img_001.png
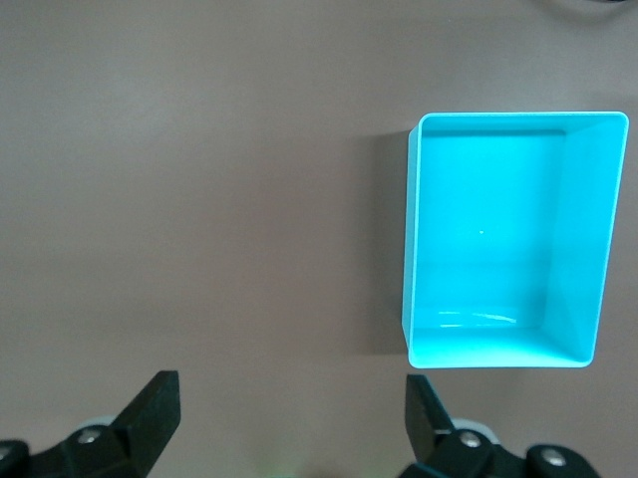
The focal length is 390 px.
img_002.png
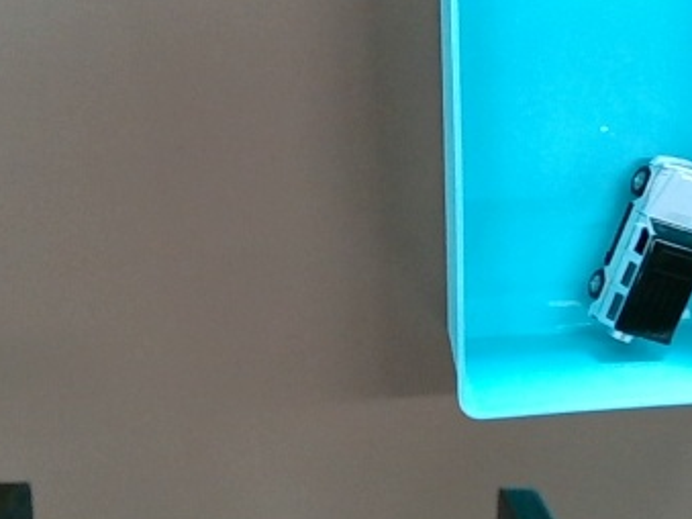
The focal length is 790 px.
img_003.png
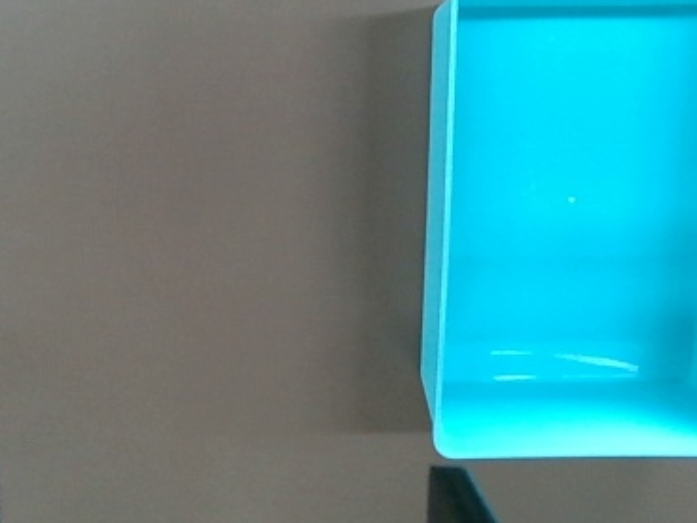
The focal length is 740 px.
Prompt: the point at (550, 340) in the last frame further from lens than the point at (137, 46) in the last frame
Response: yes

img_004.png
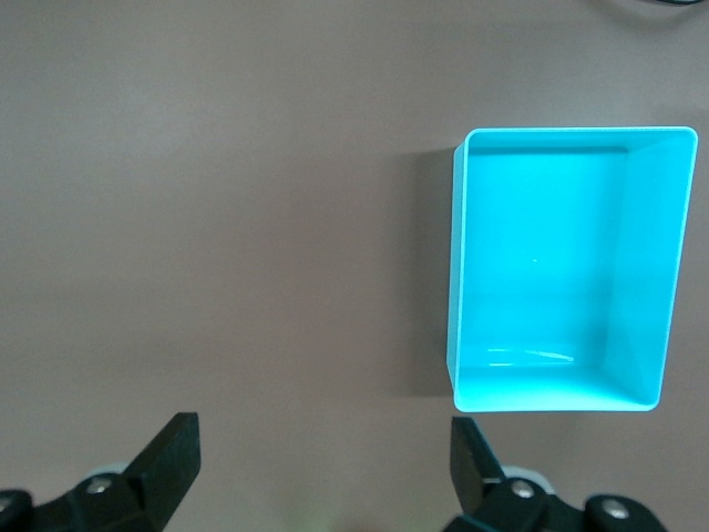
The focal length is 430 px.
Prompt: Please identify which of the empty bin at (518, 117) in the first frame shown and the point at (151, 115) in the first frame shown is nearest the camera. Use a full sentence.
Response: Of the empty bin at (518, 117) in the first frame shown and the point at (151, 115) in the first frame shown, the one in front from the camera's view is the empty bin at (518, 117) in the first frame shown.

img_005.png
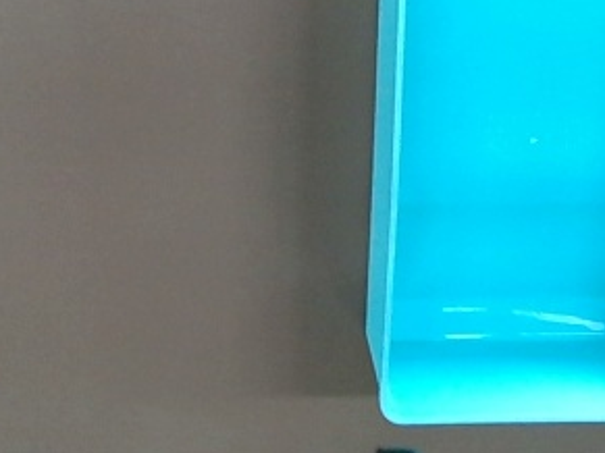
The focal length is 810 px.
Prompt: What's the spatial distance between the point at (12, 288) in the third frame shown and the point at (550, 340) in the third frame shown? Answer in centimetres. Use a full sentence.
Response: From the point at (12, 288) in the third frame shown to the point at (550, 340) in the third frame shown it is 43.7 centimetres.

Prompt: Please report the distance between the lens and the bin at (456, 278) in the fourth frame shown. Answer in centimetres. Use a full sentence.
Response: By my estimate, the bin at (456, 278) in the fourth frame shown is 51.0 centimetres from the camera.

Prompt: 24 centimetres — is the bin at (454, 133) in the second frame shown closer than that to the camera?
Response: no

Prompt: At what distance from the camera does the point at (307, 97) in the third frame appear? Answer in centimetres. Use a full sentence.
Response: The camera is separated from the point at (307, 97) in the third frame by 54.8 centimetres.

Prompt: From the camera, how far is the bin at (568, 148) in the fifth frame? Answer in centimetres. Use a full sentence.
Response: The depth of the bin at (568, 148) in the fifth frame is 59.3 centimetres.

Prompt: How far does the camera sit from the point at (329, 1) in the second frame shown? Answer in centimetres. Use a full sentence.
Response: Along the camera's viewing axis, the point at (329, 1) in the second frame shown is 52.0 centimetres out.

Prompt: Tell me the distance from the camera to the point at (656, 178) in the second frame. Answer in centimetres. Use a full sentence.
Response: From the lens, the point at (656, 178) in the second frame is about 54.2 centimetres away.

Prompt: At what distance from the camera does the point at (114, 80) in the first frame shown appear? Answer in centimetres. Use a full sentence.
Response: The point at (114, 80) in the first frame shown appears at a camera distance of 53.0 centimetres.

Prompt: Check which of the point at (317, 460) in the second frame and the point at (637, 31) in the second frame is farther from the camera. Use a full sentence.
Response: Out of the point at (317, 460) in the second frame and the point at (637, 31) in the second frame, the one further from the camera is the point at (317, 460) in the second frame.

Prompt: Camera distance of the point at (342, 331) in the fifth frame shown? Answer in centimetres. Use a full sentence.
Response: From where the picture was taken, the point at (342, 331) in the fifth frame shown is about 61.6 centimetres away.

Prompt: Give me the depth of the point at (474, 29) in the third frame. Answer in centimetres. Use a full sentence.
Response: Looking through the camera, the point at (474, 29) in the third frame is about 54.5 centimetres away.

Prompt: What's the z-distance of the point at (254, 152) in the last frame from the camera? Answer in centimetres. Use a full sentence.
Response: The point at (254, 152) in the last frame lies at roughly 56.9 centimetres from the camera.

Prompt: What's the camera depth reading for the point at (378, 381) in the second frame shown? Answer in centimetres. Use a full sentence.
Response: The picture puts the point at (378, 381) in the second frame shown at a depth of 60.9 centimetres.

